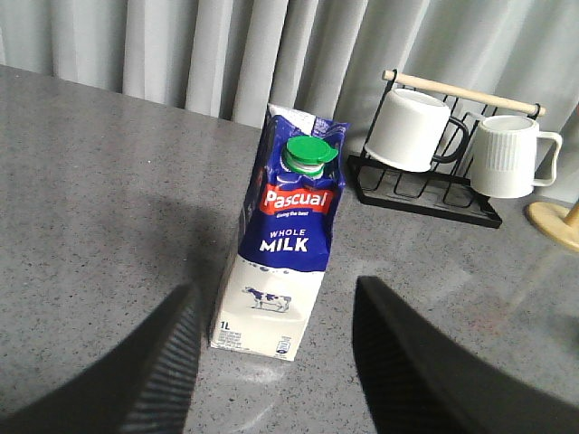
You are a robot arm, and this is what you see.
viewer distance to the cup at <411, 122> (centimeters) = 58
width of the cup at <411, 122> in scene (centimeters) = 13
